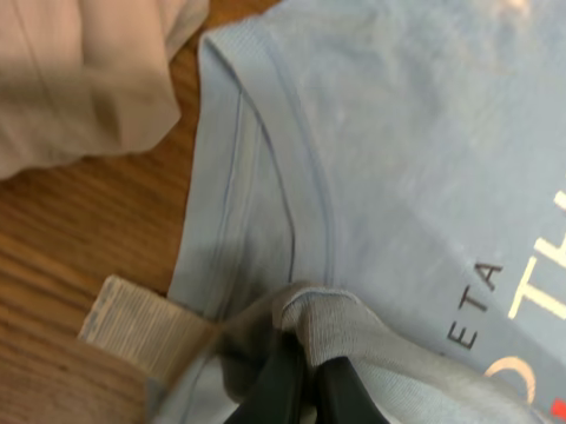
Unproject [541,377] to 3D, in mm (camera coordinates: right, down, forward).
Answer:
(127, 81, 177)

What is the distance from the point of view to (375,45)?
0.541 ft

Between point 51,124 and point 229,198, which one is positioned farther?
point 229,198

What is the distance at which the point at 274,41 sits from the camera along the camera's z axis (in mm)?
159

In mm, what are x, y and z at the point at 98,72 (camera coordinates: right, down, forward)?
(-49, -37, 104)

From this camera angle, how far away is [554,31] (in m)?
0.18

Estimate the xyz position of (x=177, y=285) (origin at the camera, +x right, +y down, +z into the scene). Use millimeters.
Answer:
(-41, 29, 152)

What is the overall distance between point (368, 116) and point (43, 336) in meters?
0.15

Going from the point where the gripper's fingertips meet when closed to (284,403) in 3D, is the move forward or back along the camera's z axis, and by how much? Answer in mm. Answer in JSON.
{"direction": "back", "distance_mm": 35}

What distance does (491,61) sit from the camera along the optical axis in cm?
17.4

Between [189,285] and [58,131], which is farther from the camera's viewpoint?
[189,285]

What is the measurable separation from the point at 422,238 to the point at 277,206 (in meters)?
0.07

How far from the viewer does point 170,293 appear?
0.15m

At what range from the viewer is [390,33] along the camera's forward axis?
0.546 feet

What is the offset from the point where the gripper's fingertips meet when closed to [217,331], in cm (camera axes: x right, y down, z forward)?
(-3.2, 1.3, 5.9)

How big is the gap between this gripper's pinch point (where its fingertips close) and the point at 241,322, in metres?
0.06

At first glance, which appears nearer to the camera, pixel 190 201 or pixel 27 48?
pixel 27 48

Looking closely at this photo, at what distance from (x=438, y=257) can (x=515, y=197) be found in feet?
0.17

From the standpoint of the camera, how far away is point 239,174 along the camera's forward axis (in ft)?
0.51

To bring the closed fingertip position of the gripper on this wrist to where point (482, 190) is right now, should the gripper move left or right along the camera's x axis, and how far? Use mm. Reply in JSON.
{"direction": "right", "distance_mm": 88}

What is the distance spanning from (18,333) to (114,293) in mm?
35

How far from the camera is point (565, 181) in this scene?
18.0cm

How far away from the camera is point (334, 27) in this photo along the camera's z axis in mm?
163

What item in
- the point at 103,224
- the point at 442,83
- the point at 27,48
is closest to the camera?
the point at 27,48

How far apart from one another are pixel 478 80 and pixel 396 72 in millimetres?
42

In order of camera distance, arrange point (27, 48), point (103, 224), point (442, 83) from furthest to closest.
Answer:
point (442, 83), point (103, 224), point (27, 48)
